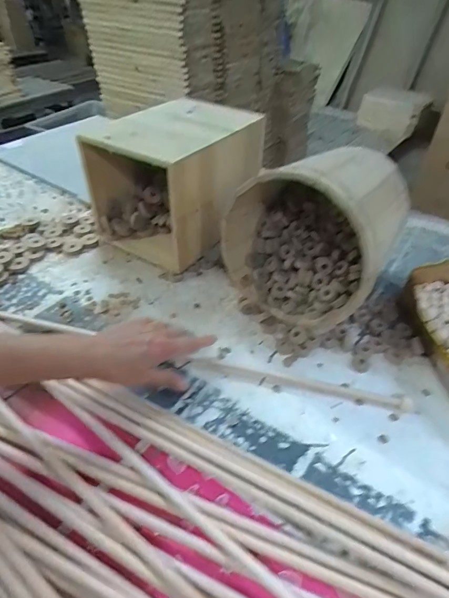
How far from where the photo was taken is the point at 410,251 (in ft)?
2.385

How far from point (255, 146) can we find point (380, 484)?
57.3 cm

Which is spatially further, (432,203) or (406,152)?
(406,152)

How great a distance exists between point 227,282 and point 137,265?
17.0 centimetres

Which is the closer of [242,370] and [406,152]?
[242,370]

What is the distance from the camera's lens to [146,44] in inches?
44.82

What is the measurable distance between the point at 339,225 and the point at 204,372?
0.307 metres

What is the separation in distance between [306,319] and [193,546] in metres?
0.325

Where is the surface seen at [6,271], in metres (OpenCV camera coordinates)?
(-0.373, -0.046, 0.643)

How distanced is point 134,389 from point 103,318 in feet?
0.521

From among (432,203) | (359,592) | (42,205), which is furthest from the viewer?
(432,203)

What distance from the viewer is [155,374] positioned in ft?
1.481

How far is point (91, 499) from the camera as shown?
383mm

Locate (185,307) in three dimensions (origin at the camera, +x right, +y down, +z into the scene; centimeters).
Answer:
(-6.3, 1.4, 60.9)

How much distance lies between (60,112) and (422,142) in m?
2.319

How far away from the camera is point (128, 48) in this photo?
1117mm

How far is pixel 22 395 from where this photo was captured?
1.592 feet

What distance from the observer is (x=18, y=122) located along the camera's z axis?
2.264 meters

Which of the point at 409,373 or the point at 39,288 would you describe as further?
the point at 39,288

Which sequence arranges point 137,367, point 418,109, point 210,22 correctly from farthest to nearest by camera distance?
1. point 418,109
2. point 210,22
3. point 137,367

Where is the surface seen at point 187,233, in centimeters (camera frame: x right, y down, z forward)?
(-6.1, -11.1, 63.2)

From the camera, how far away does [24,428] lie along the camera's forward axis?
43.3 cm

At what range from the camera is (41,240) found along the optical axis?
0.718 m
